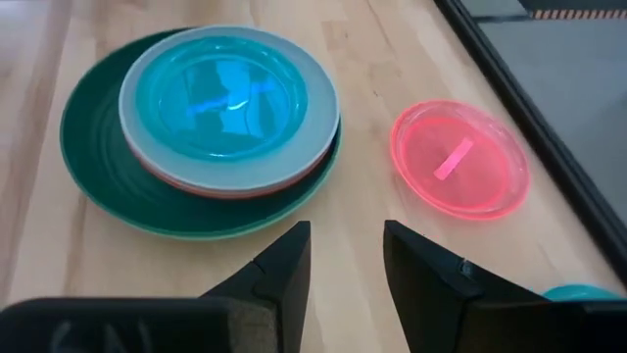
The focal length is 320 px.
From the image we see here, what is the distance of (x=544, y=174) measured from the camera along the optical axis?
1.176ft

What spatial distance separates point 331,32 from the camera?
44.1 centimetres

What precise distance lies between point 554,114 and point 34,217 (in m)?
2.138

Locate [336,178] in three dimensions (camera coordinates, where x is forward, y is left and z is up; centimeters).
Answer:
(32.5, -2.2, 0.1)

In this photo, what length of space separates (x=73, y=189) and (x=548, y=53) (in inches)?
98.16

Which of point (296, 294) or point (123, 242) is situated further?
point (123, 242)

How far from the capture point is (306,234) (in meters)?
0.094

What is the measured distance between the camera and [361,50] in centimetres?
42.9

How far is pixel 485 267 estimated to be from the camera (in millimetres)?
296

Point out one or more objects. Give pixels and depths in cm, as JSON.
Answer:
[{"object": "dark green plate", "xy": [109, 167], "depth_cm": 26.9}, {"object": "pale blue plate", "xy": [312, 138], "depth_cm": 28.7}, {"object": "small cyan plate", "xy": [230, 93], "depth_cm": 31.1}]

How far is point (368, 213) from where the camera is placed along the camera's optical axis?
31.1cm

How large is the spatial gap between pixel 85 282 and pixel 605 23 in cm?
315.6

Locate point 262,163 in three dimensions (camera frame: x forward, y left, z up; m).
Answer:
(0.272, 0.045, 0.014)

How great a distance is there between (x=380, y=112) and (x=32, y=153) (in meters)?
0.361

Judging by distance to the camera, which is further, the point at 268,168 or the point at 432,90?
the point at 432,90

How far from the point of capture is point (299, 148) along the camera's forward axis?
0.281m

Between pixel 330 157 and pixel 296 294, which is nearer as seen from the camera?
pixel 296 294

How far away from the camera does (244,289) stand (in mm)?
61
